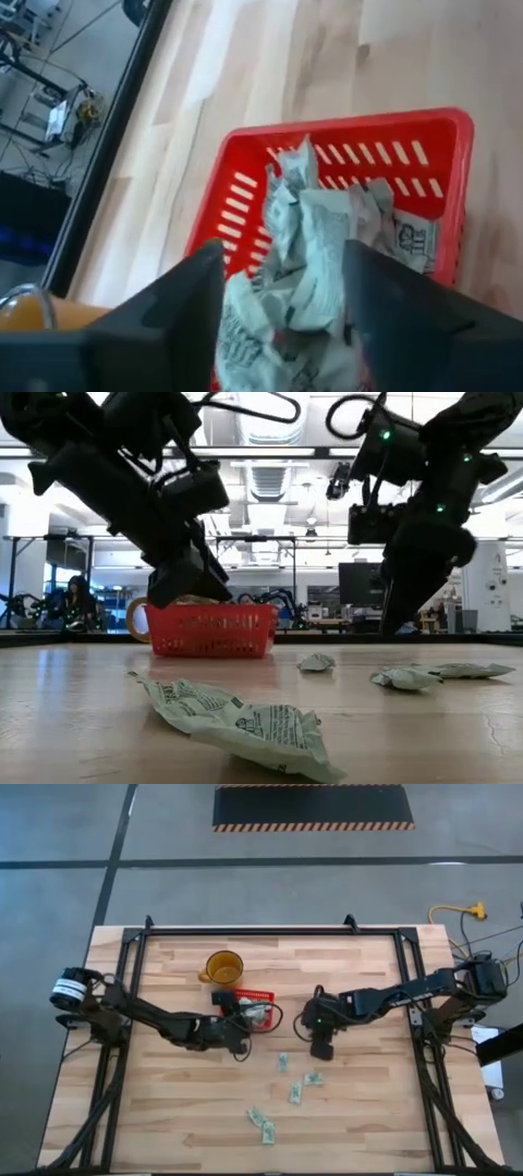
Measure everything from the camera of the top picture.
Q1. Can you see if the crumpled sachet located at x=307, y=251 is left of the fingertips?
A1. No.

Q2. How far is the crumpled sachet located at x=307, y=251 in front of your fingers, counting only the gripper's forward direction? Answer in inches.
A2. 0.9 inches.

